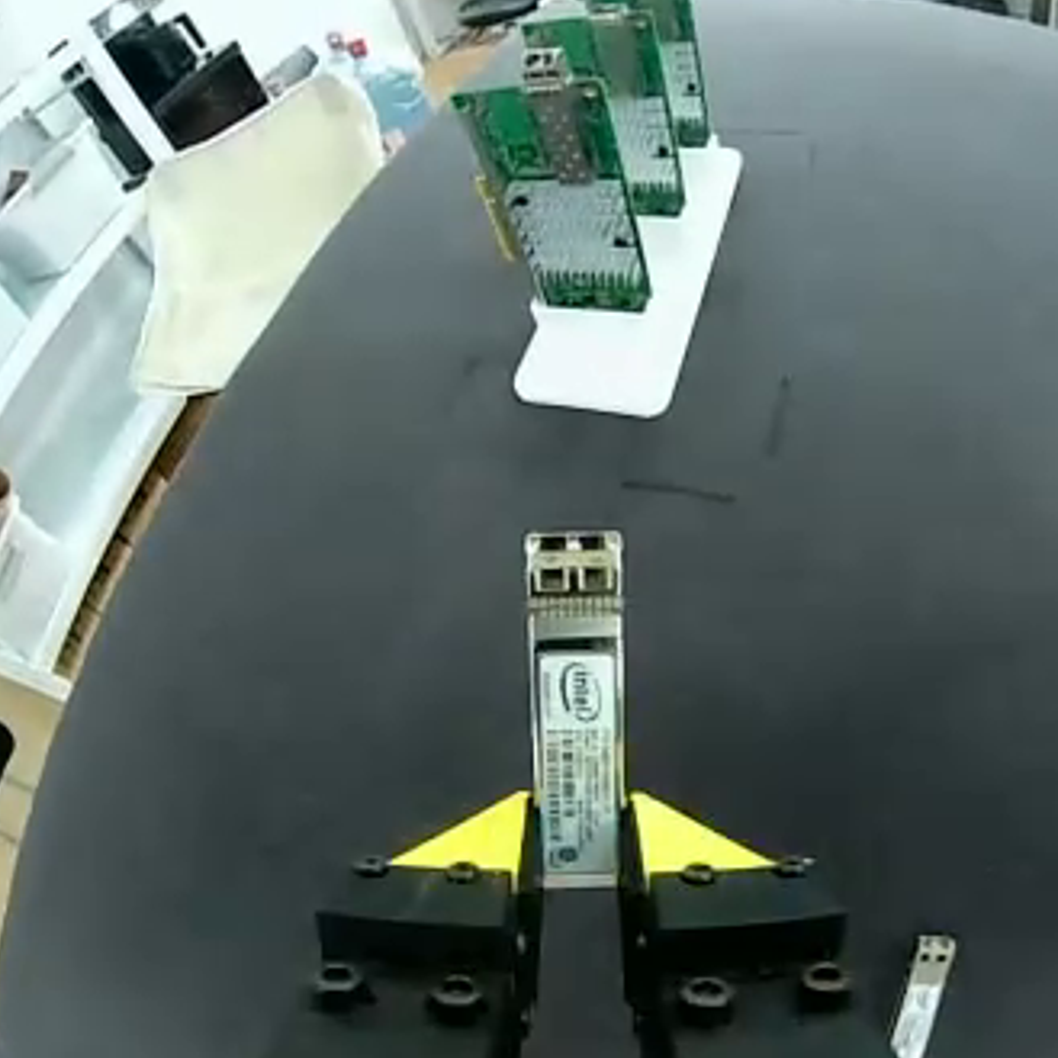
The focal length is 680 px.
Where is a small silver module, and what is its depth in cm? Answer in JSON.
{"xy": [570, 564], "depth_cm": 10.7}
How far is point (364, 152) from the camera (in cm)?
103.2
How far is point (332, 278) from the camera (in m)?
0.429
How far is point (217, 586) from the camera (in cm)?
32.6
